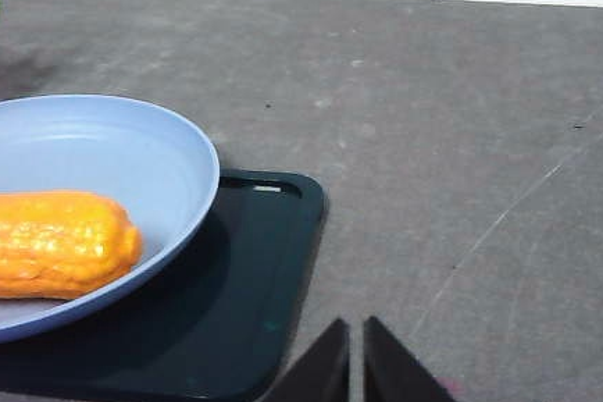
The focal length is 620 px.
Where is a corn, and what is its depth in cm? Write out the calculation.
Position in the image: (15, 245)
Endpoints: (19, 194), (19, 298)
Span in pixels = 298 − 194 = 104 px
Real span ≈ 4.5 cm
Distance = focal length × real span ÷ span in pixels = 620 × 4.5 ÷ 104 = 26.8 cm
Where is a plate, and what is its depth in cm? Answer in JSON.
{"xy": [91, 139], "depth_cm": 38.4}
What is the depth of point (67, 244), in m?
0.263
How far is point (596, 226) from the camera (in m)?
0.347
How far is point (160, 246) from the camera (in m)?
0.313
